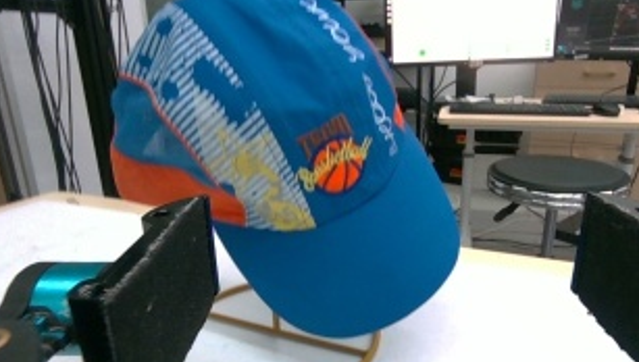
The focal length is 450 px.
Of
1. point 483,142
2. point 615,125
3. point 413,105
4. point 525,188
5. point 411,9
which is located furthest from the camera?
point 413,105

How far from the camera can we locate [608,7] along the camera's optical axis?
1530 mm

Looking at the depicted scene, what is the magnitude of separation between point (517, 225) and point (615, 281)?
7.730 feet

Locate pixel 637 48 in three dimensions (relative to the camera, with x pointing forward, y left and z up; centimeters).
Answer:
(150.9, -110.1, 45.9)

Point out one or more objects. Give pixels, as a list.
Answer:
- cap (277, 140)

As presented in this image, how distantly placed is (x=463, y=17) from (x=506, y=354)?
1.564m

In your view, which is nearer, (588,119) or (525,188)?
(525,188)

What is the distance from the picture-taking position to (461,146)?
282.3 cm

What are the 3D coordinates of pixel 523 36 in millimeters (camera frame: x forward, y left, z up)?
(1593, -730, 518)

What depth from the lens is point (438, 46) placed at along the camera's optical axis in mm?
1694

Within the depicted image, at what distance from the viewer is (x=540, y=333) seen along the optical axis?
1.066 ft

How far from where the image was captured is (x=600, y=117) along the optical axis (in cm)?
133.2

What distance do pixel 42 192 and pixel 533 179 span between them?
1849 mm

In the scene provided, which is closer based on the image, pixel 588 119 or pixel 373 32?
pixel 588 119

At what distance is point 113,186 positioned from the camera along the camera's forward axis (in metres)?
1.522

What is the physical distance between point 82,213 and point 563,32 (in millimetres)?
1680

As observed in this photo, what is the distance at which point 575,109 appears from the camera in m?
1.411

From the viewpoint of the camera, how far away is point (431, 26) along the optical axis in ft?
5.521
